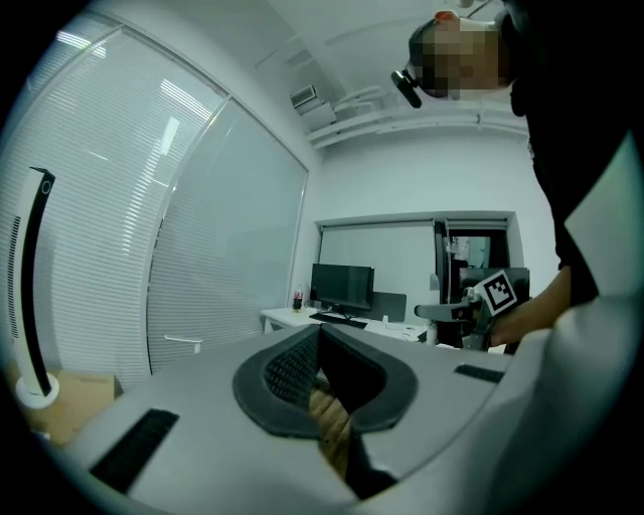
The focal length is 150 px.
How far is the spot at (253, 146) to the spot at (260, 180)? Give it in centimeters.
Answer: Estimated: 29.9 cm.
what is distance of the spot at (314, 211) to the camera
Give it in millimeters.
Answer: 1785 mm, roughly.
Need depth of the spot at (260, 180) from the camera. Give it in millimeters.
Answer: 1126 mm from the camera.
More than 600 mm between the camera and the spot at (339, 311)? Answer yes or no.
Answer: yes
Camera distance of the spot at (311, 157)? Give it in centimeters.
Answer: I'd say 168.9 cm.
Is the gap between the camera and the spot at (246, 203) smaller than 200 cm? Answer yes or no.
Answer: yes
